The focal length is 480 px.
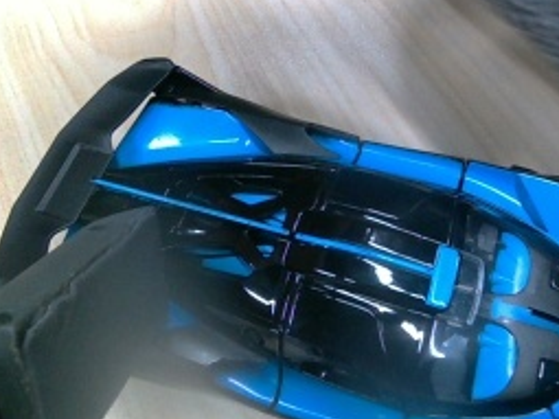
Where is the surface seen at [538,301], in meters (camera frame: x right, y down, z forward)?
(0.051, 0.018, 0.089)

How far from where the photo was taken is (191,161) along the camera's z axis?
0.366ft

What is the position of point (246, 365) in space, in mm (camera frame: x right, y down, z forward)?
(-6, 30, 94)

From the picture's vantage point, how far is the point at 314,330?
8.8cm

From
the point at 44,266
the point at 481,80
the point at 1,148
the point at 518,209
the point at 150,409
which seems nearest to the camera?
the point at 44,266

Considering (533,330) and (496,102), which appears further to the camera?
(496,102)

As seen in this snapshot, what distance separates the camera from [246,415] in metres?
0.11

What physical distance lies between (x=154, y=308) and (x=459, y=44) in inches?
4.81

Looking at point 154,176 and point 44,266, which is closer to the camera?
point 44,266

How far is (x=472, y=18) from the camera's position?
15.0cm

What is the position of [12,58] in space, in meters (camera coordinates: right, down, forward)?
(-0.092, -0.053, 0.179)

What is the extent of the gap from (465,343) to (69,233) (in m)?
0.08

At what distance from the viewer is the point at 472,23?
0.15 m

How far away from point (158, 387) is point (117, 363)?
0.163 feet

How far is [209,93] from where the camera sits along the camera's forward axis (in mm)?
117

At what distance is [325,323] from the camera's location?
8.8cm

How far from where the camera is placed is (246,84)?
155 mm

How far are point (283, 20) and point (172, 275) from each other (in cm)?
10.8

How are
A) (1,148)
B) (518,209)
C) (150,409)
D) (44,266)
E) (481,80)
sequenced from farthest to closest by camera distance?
(1,148) → (481,80) → (150,409) → (518,209) → (44,266)

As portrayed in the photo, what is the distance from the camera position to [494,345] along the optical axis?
0.09 metres

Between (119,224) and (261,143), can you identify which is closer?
(119,224)

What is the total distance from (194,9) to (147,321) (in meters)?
0.13
